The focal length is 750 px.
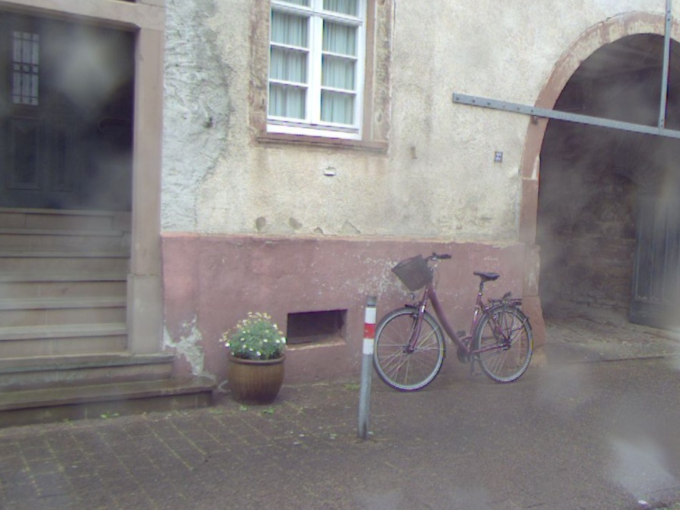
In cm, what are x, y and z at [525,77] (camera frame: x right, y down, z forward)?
(190, -175, 756)

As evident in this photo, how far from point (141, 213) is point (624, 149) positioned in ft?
26.3

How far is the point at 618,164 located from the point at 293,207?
267 inches

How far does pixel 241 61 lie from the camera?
614cm

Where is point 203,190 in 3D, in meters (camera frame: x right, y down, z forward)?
(-1.07, -0.50, 6.05)

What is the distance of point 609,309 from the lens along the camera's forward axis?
1149cm

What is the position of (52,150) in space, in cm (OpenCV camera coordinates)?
(-268, -94, 727)

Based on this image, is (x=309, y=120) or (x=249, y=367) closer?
(x=249, y=367)

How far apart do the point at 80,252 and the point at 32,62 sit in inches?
74.1

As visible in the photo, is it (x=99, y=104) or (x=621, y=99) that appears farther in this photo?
(x=621, y=99)

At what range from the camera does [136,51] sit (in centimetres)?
576

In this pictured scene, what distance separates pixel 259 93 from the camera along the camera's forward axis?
247 inches

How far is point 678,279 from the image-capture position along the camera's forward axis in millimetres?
10291

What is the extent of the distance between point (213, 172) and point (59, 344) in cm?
170

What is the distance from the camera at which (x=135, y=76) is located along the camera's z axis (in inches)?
227

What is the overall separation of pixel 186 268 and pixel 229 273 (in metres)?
0.35

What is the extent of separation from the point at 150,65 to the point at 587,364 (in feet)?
17.2

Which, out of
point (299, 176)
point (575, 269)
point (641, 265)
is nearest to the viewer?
point (299, 176)

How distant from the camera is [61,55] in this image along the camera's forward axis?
726cm

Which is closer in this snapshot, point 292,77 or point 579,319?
point 292,77

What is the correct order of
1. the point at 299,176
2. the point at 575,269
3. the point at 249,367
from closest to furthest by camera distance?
the point at 249,367, the point at 299,176, the point at 575,269

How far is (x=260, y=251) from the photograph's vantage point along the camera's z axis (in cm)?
624

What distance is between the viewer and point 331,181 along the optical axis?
260 inches
